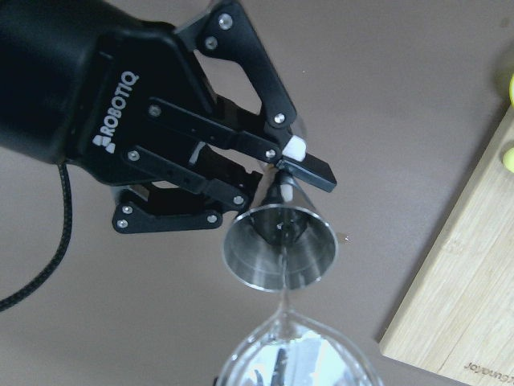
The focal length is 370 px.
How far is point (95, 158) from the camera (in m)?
0.168
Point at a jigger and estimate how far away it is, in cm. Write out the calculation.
Pixel: (279, 245)
Endpoints: (244, 213), (327, 268)
Span in the image = √((327 - 244)² + (268 - 213)²) = 100 px
True span ≈ 4.5 cm
Distance from the camera = focal length · true span / span in the image = 370 · 4.5 / 100 = 16.6 cm
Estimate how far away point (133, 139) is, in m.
0.163
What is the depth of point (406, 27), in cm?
31.0
